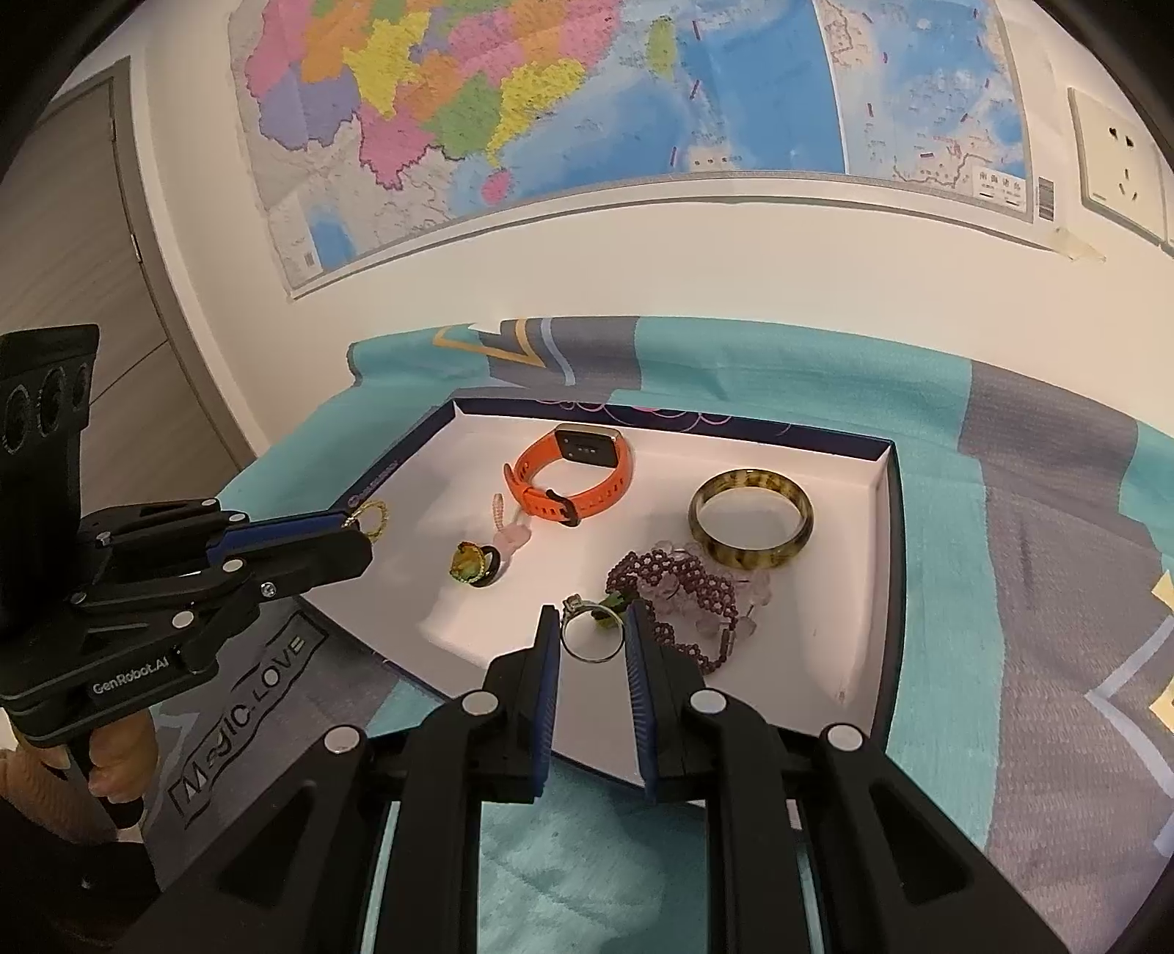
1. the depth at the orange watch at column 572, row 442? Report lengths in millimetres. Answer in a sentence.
Relative to the camera, the orange watch at column 572, row 442 sits at a depth of 266 millimetres.
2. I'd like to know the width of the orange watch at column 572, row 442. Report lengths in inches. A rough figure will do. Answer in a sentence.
The width of the orange watch at column 572, row 442 is 3 inches.
